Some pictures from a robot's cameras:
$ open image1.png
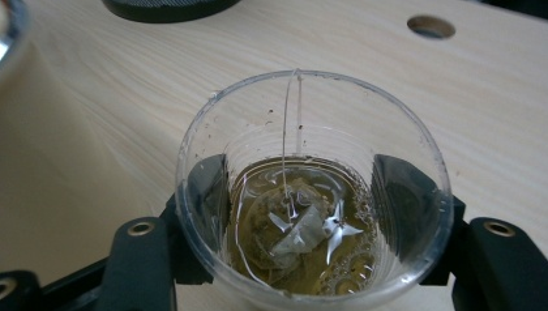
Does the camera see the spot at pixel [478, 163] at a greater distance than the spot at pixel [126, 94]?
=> no
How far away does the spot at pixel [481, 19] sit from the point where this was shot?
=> ~12.2 inches
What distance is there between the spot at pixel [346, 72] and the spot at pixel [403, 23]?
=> ~4.5 inches
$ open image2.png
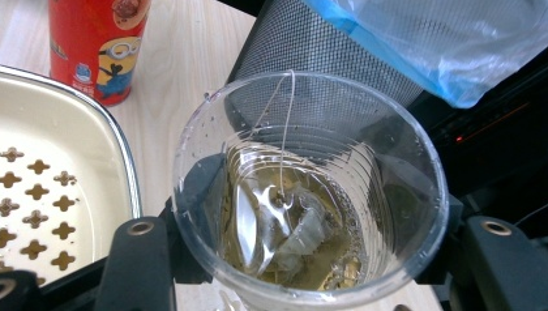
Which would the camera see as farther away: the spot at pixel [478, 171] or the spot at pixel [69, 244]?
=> the spot at pixel [478, 171]
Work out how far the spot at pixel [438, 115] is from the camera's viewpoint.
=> ~60.4 inches
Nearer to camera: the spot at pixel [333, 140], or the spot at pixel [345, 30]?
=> the spot at pixel [333, 140]
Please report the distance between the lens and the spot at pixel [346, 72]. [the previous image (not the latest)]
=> ~10.1 inches
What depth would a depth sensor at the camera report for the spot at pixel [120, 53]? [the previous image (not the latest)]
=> ~10.9 inches
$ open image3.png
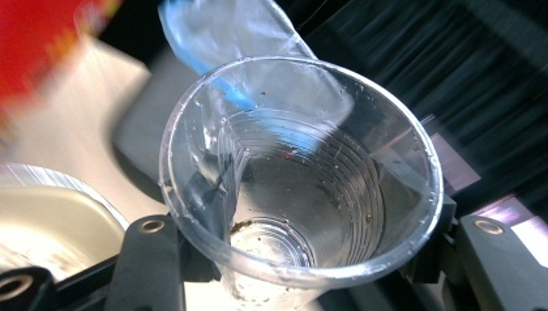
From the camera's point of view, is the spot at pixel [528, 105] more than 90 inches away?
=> no
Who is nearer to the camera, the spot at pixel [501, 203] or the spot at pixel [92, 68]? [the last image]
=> the spot at pixel [92, 68]
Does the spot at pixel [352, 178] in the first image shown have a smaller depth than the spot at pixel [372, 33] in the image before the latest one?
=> yes
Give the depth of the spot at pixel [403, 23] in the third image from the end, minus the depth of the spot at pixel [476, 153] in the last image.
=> -43.9 inches
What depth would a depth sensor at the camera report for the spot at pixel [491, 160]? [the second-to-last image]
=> ~61.3 inches
